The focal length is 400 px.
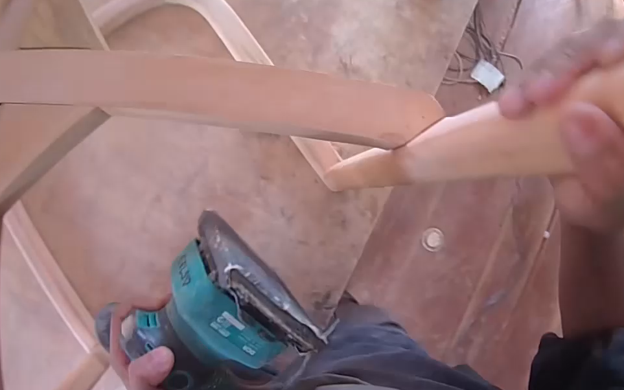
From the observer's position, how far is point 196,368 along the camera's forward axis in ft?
0.91

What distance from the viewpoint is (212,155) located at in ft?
2.23

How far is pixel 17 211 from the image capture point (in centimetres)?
57.9

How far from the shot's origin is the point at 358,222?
70.7cm

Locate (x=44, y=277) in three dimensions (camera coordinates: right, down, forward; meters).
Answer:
(-0.482, 0.137, 0.583)

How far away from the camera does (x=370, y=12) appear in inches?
28.51

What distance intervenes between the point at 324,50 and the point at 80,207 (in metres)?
0.53

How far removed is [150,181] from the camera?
651mm

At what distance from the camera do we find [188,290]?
10.43 inches

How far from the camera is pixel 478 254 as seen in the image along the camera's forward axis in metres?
1.53

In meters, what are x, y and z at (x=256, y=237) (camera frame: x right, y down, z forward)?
(-0.095, 0.072, 0.675)

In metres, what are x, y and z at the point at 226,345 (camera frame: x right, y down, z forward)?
(-0.065, 0.109, 0.273)

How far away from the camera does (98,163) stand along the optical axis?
0.63 metres
